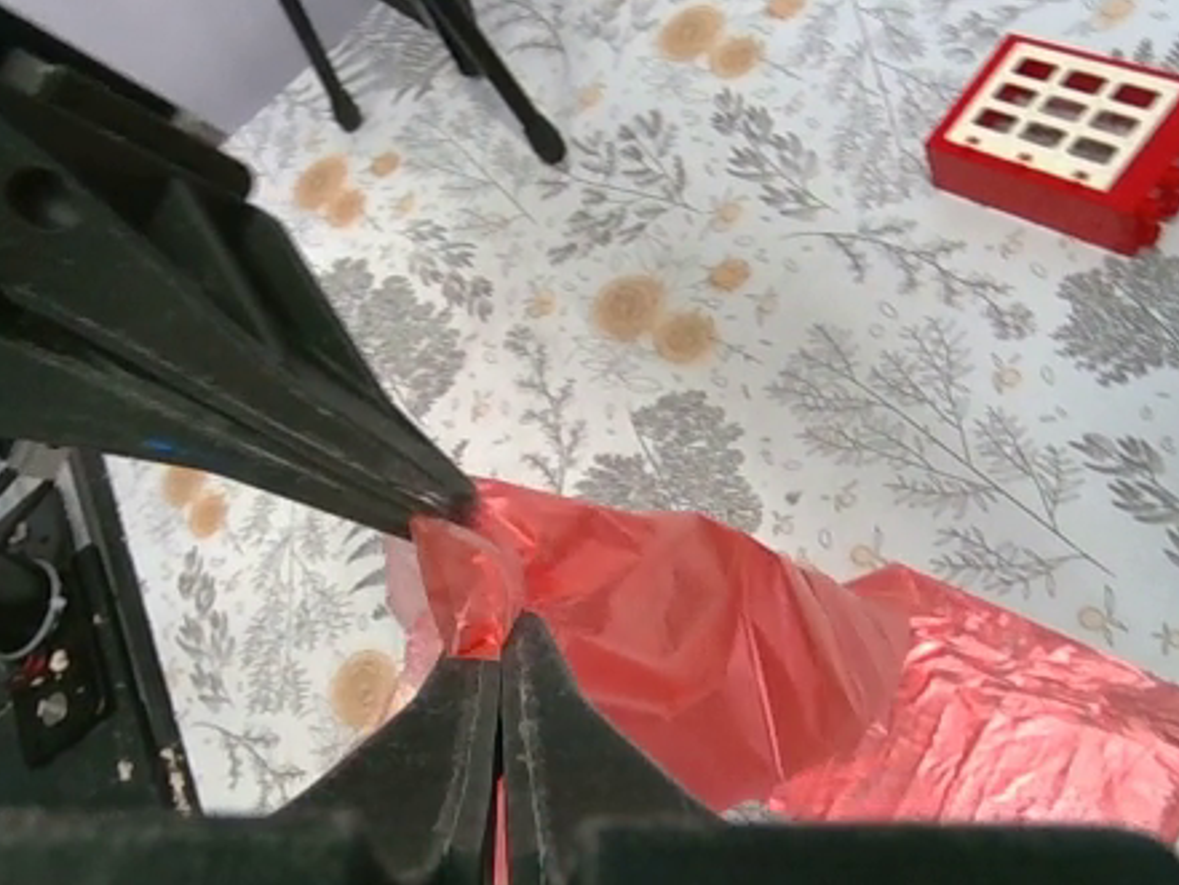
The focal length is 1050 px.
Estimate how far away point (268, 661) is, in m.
0.573
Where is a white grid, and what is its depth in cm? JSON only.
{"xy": [1057, 113], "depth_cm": 43.6}
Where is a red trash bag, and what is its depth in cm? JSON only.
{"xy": [723, 656], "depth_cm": 21.1}
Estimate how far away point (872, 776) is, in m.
0.401
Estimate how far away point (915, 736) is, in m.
0.400
